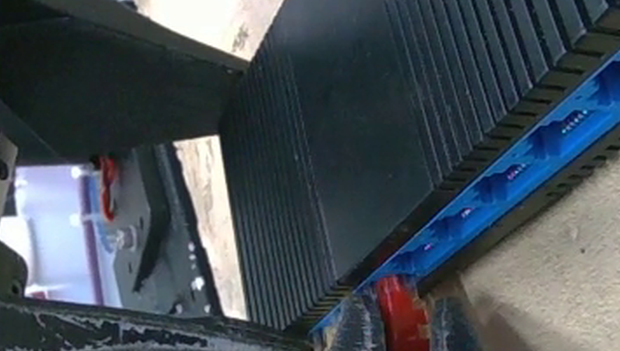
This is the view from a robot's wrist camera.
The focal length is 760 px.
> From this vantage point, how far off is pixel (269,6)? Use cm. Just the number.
24.6
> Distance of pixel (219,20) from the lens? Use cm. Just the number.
29.1
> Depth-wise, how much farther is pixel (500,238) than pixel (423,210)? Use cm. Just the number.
2.4
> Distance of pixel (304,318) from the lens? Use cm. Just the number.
16.0
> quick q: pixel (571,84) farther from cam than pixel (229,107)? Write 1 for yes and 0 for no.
0
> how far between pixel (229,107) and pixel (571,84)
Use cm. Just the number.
11.9
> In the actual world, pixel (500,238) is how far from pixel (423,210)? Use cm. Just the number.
3.1
